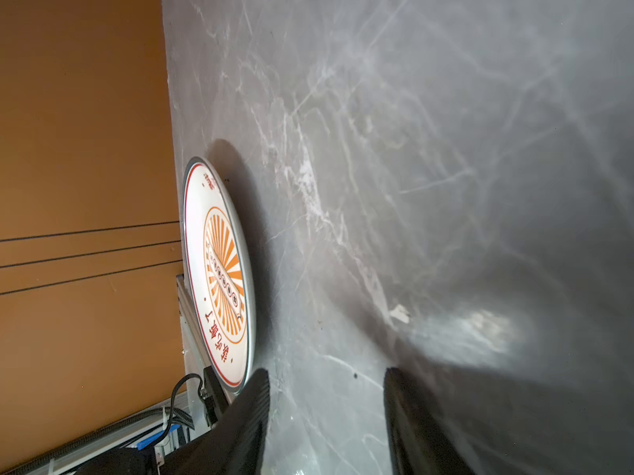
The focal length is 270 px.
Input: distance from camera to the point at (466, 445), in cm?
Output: 7.7
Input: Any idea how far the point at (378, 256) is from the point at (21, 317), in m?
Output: 0.566
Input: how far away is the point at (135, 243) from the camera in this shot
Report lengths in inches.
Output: 18.1
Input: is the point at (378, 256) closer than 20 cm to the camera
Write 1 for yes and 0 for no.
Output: 1
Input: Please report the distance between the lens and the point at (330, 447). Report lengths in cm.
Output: 13.9
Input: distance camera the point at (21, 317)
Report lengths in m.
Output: 0.412
